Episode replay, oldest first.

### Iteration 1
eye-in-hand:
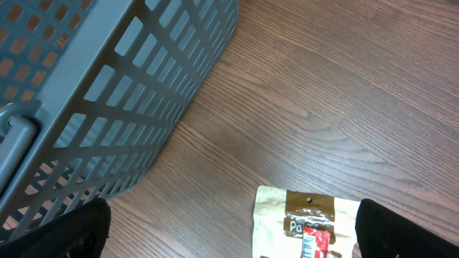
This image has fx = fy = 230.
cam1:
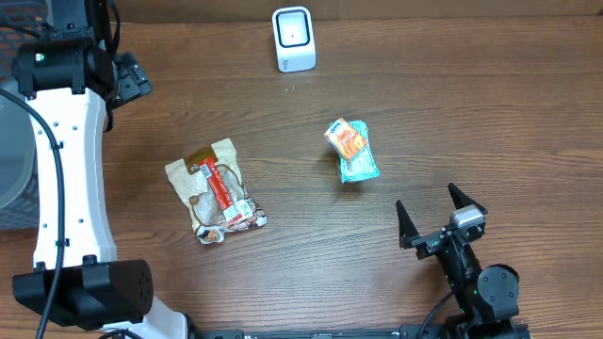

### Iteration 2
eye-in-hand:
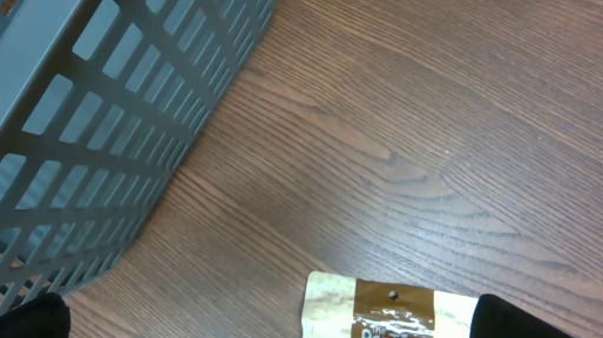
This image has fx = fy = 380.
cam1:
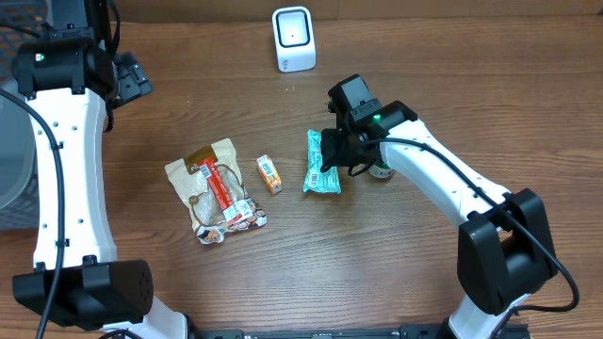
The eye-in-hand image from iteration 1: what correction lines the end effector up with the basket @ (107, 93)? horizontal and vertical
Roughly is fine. 8 centimetres to the left / 2 centimetres up.
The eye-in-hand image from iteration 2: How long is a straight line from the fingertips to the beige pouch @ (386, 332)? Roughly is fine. 27 centimetres.
